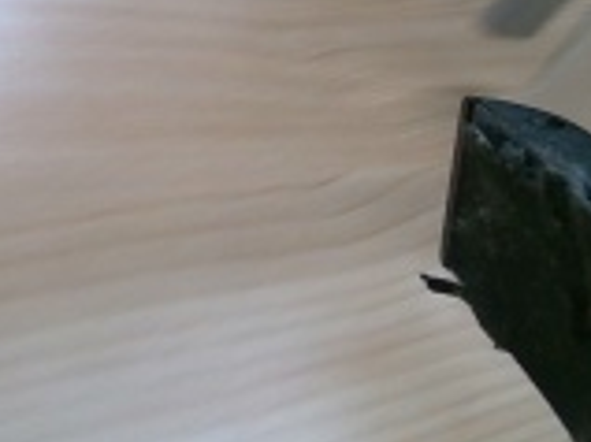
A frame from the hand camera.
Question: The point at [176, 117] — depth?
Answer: 0.219 m

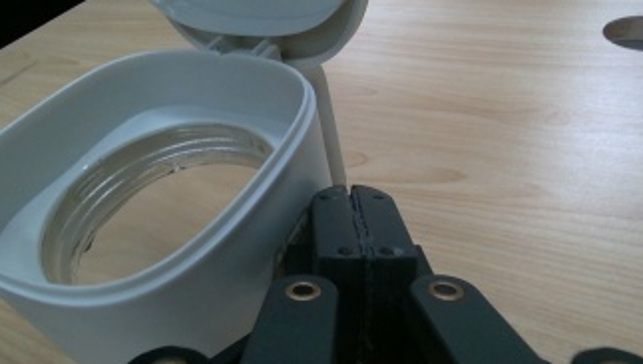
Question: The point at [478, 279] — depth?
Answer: 0.171 m

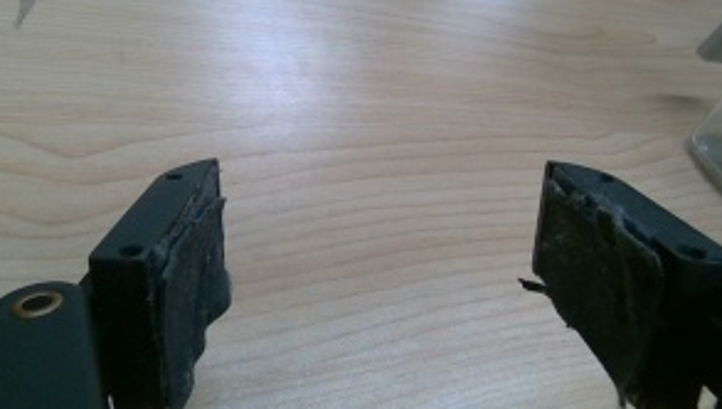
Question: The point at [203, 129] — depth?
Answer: 0.173 m

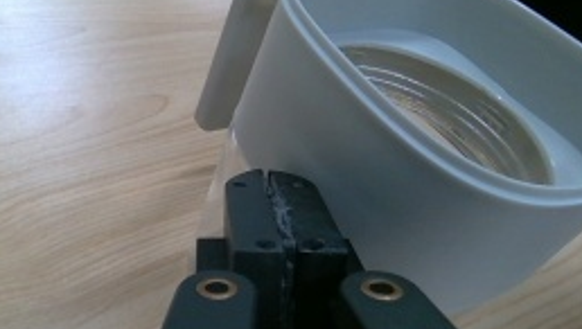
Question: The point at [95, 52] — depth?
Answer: 0.238 m

